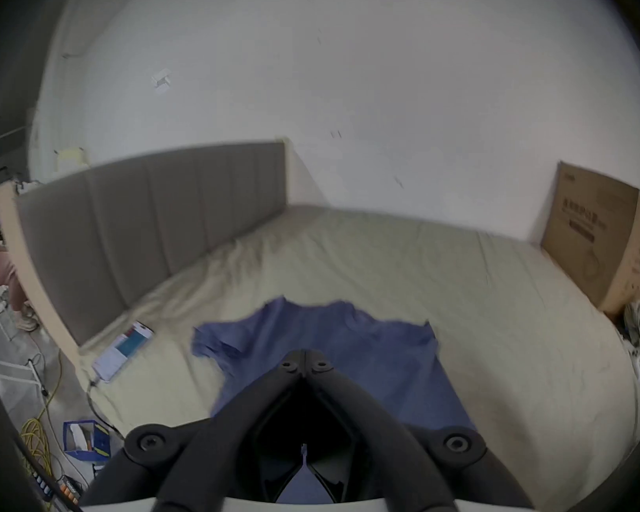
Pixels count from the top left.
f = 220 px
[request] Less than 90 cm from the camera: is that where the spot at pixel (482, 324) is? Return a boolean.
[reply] true
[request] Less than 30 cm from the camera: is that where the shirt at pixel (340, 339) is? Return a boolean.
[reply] false
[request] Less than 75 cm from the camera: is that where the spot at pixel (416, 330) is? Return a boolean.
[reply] true
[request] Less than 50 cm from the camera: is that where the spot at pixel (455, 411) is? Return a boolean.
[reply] true
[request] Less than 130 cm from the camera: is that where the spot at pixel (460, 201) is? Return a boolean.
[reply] true
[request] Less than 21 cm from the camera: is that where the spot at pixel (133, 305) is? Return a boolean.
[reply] false
